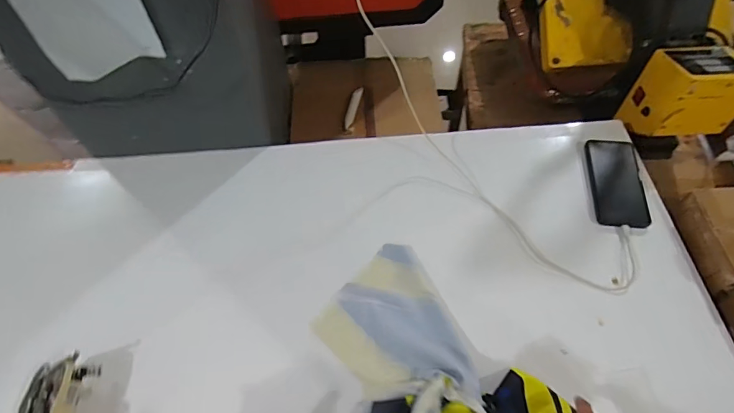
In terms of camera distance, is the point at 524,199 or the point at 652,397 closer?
the point at 652,397

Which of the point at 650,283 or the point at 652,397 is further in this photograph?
the point at 650,283

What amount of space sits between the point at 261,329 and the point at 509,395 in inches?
13.78

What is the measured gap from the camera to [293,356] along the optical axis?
0.63 m

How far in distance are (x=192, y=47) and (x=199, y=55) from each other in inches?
0.54

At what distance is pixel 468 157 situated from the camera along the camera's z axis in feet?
2.54

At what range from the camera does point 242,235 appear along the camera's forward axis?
0.73m

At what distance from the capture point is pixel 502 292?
2.156ft

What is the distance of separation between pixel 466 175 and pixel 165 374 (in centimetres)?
55.1

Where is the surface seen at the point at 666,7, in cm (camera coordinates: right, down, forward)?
(54.0, -36.0, 79.5)

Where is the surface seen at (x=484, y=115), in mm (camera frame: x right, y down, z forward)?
(293, -226, 1095)

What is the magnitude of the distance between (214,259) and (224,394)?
0.21 meters

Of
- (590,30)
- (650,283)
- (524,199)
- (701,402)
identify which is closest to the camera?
(701,402)

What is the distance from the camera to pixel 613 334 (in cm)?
60.7

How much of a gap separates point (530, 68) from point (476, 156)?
0.36 meters

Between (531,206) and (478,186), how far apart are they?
0.303 feet

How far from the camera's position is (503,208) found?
2.399 feet

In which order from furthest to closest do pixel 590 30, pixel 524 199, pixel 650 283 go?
pixel 590 30 → pixel 524 199 → pixel 650 283

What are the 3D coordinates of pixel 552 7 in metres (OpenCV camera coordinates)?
(0.389, -0.418, 0.924)

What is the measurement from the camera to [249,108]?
0.72 m

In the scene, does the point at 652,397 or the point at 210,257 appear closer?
the point at 652,397

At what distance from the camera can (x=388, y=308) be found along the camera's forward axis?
0.63 metres

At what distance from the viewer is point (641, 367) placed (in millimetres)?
581
